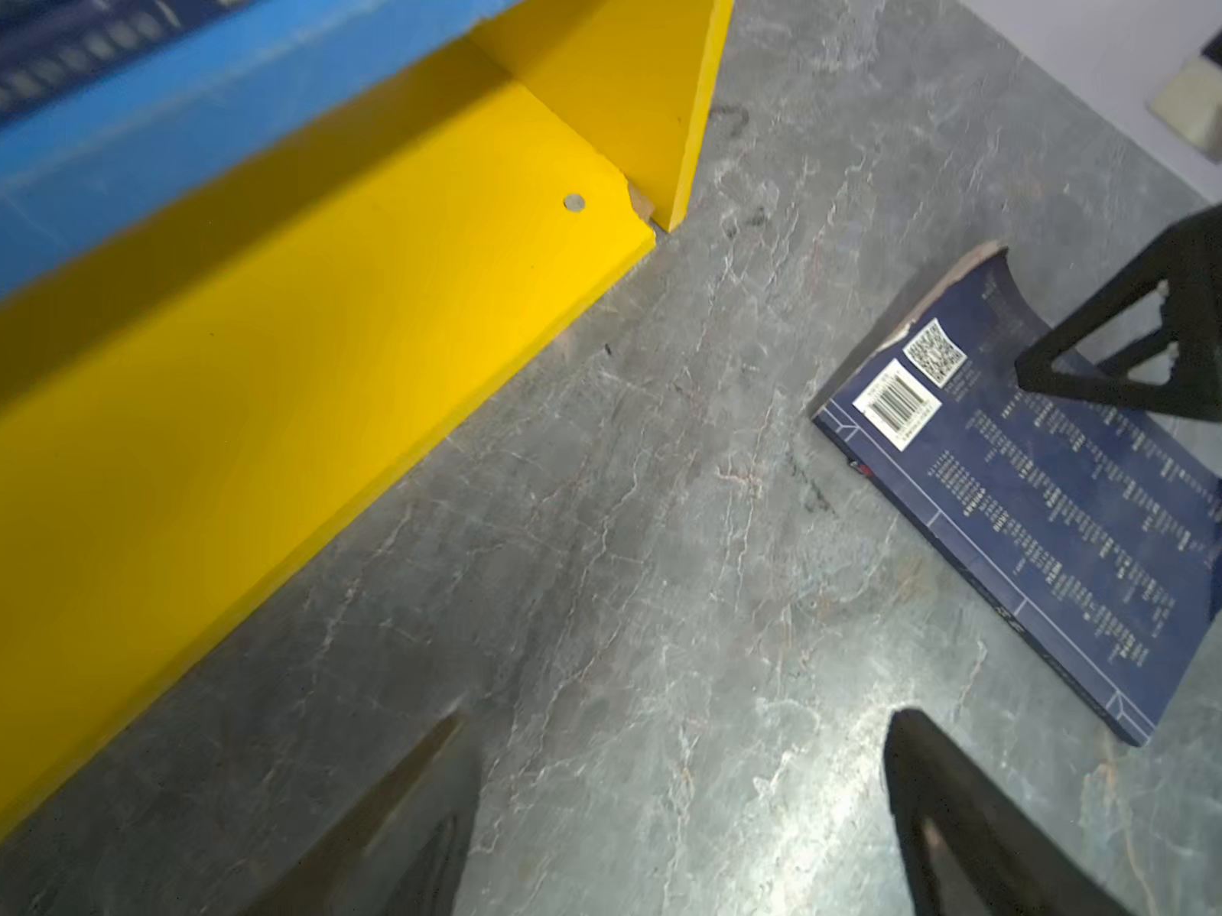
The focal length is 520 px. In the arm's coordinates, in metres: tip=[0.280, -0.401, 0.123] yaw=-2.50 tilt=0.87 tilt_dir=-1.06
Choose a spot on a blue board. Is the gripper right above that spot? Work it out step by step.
Blue board: at (107, 154)
Going straight down, the gripper lands at: (623, 716)
Error right in the image ≈ -0.088 m
Error up in the image ≈ 0.077 m
Image right, in the arm's axes = (cos(yaw), sin(yaw)) = (cos(-2.50), sin(-2.50)) = (-0.801, -0.598)
Image up, in the arm's axes = (-sin(yaw), cos(yaw)) = (0.598, -0.801)
Move = error right × image right + error up × image up = -0.088 × (-0.801, -0.598) + 0.077 × (0.598, -0.801) = (0.117, -0.009) m
Goal = tip + move = (0.280, -0.401) + (0.117, -0.009) = (0.397, -0.410) m
Length of the move = √(0.117² + (-0.009)²) = 0.117 m
Lined up (within 0.02 m)? 0.117 ≥ 0.02, so no
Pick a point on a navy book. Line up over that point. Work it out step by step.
Navy book: at (1086, 524)
Going straight down, the gripper lands at: (623, 716)
Error right in the image ≈ 0.211 m
Error up in the image ≈ 0.072 m
Image right, in the arm's axes = (cos(yaw), sin(yaw)) = (cos(-2.50), sin(-2.50)) = (-0.801, -0.598)
Image up, in the arm's axes = (-sin(yaw), cos(yaw)) = (0.598, -0.801)
Move = error right × image right + error up × image up = 0.211 × (-0.801, -0.598) + 0.072 × (0.598, -0.801) = (-0.126, -0.184) m
Goal = tip + move = (0.280, -0.401) + (-0.126, -0.184) = (0.154, -0.585) m
Length of the move = √((-0.126)² + (-0.184)²) = 0.223 m
Lined up before moving (within 0.02 m)? 0.223 ≥ 0.02, so no
